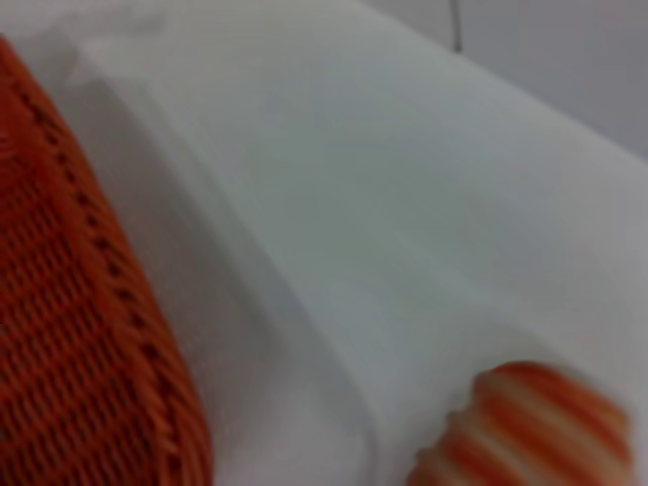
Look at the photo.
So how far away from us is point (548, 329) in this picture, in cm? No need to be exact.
33 centimetres.
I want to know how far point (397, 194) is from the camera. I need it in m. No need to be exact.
0.37 metres.
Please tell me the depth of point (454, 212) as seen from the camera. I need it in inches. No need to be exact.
14 inches.
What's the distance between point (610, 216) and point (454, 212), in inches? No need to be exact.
3 inches.
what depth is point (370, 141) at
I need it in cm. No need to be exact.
38 centimetres.
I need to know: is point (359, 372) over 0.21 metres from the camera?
Yep.
